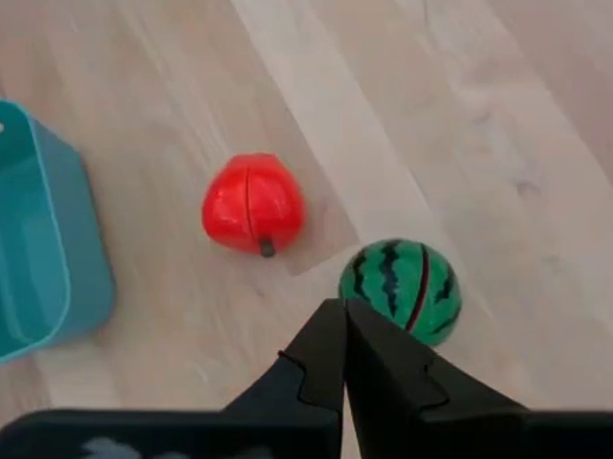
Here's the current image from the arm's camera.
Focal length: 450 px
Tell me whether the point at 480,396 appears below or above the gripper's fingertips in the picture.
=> below
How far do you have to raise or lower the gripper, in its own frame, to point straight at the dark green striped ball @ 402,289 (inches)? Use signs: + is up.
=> -1.6
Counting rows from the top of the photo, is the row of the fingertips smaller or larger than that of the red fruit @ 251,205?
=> larger
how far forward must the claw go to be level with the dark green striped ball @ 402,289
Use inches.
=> 3.6
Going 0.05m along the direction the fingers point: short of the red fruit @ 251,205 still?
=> yep
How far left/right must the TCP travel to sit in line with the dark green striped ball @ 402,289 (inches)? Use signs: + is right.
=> 1.5
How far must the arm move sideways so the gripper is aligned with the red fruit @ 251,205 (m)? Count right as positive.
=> -0.035
